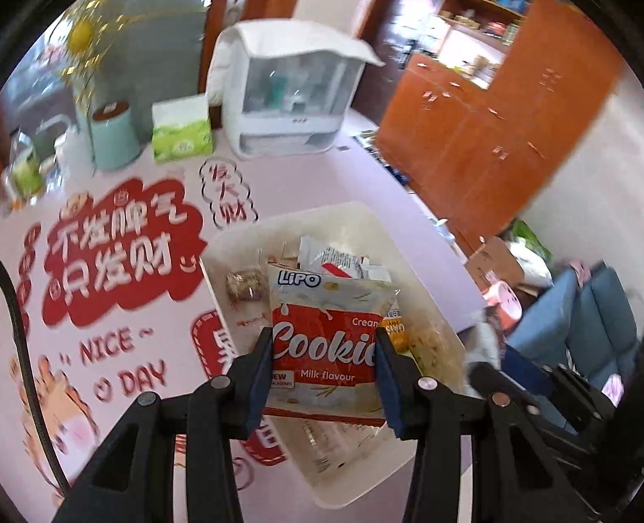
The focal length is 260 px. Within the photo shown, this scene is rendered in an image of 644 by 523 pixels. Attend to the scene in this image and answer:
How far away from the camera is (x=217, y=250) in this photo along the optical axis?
28.9 cm

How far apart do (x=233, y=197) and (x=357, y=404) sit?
1.352 feet

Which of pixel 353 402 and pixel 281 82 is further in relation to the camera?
pixel 281 82

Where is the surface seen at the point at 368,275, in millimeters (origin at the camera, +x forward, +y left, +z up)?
(323, -59, -18)

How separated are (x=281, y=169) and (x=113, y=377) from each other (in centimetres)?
47.8

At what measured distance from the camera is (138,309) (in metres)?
0.272

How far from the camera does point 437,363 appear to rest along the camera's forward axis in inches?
10.98

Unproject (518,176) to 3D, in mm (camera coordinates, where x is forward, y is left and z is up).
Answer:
(1192, -1233, 548)

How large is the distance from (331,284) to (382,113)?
297.8cm

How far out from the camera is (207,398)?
0.207ft

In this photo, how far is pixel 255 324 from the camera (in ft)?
0.978

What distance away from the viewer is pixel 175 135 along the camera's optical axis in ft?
1.332

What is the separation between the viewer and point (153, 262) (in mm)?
315

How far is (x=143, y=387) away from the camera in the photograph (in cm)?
22.1

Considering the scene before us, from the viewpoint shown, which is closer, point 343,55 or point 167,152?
point 343,55

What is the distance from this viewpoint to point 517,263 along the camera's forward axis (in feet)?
3.842

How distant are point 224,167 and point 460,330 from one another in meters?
0.542

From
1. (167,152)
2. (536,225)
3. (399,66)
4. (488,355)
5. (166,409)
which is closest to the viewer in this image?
(166,409)

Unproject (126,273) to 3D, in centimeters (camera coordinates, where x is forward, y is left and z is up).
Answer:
(29.2, 28.3, -1.5)

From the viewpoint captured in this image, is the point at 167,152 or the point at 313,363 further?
the point at 167,152

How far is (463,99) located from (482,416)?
1.946 m

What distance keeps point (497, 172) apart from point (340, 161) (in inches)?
53.84

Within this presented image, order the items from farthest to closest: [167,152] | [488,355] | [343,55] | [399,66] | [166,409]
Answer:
[399,66] → [167,152] → [343,55] → [488,355] → [166,409]
